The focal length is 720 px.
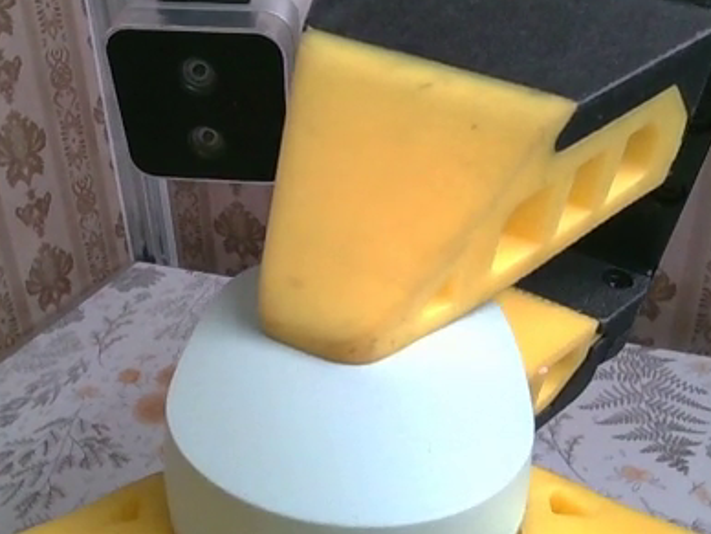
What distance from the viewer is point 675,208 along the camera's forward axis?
137mm

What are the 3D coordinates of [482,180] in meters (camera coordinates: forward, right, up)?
(0.076, 0.013, 0.009)

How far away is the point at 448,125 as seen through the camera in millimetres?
77

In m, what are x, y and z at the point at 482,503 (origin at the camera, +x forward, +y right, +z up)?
(0.069, 0.012, -0.022)

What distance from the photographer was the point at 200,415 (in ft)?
0.248

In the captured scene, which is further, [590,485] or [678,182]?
[590,485]

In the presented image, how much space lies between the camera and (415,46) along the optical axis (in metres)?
0.082

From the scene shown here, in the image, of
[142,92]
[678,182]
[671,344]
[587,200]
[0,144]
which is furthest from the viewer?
[671,344]

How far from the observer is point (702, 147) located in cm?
12.8

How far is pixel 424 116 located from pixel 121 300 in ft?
2.277

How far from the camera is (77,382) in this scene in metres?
0.600

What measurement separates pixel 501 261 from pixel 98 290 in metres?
0.717

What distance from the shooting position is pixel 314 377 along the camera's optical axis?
0.078 metres

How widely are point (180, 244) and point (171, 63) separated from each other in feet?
2.377

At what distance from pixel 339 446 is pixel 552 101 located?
4.2 centimetres

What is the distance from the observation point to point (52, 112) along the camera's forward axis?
69.5 cm

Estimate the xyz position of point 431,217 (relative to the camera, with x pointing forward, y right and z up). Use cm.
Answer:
(7.7, 0.8, 0.5)

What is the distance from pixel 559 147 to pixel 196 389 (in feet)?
0.158

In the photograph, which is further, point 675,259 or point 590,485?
point 675,259

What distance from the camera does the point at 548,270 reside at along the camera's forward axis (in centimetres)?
14.4

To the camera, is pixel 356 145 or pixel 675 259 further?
pixel 675 259

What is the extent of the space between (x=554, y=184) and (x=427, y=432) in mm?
33

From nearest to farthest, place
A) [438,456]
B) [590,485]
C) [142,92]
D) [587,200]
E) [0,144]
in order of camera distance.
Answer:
[438,456]
[587,200]
[142,92]
[590,485]
[0,144]
